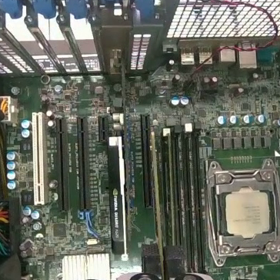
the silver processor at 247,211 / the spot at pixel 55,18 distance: 24 cm.
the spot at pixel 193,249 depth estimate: 30 cm.
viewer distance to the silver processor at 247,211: 30 cm.
